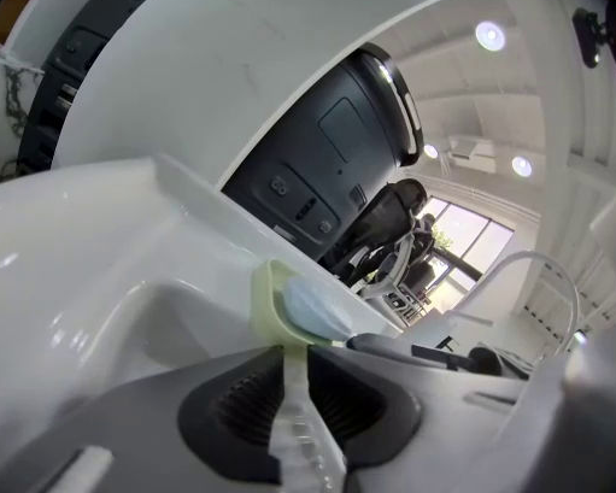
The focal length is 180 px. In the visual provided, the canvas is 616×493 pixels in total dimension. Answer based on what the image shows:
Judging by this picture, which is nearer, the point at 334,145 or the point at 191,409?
the point at 191,409

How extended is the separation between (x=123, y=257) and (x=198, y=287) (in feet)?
0.139

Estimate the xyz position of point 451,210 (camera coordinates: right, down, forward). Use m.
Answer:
(4.818, -1.267, 5.310)

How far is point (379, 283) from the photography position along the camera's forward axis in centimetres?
115.5

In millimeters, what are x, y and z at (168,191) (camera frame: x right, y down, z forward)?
(-114, -48, 122)

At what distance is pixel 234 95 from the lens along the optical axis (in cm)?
13.7

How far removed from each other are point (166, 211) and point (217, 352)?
0.356ft

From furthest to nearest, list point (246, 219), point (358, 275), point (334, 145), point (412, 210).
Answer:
point (358, 275)
point (412, 210)
point (334, 145)
point (246, 219)

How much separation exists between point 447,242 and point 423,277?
13.054ft

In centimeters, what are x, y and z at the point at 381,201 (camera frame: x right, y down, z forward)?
(41.9, -25.6, 100.0)

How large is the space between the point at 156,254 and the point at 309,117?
0.485 metres

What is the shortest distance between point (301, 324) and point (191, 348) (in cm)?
7.8

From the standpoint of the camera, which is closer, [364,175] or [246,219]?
[246,219]

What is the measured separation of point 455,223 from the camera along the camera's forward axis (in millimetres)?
5063

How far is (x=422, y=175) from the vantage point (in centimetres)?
568.6

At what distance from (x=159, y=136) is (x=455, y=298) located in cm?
539.3

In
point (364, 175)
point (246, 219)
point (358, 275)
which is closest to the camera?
point (246, 219)

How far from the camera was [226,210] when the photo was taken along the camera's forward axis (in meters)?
0.154

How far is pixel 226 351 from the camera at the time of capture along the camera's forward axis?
0.334 feet

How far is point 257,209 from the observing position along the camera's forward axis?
0.485 m

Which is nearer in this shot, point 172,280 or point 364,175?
point 172,280

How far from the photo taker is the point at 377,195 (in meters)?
0.984

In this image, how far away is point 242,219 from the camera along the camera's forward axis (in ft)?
0.536
